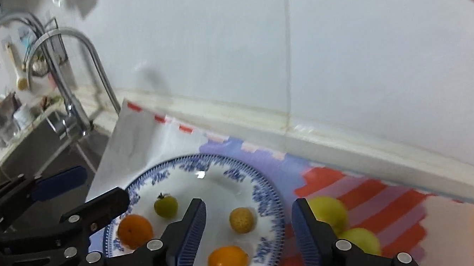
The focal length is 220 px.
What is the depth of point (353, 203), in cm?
23.3
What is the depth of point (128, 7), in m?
0.25
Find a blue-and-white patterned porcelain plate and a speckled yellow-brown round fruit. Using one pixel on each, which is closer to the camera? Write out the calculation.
Blue-and-white patterned porcelain plate: at (226, 183), depth ≈ 27.0 cm
Speckled yellow-brown round fruit: at (242, 220), depth ≈ 21.4 cm
Comparison: 21.4 < 27.0
Closer: speckled yellow-brown round fruit
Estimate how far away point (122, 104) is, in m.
0.28
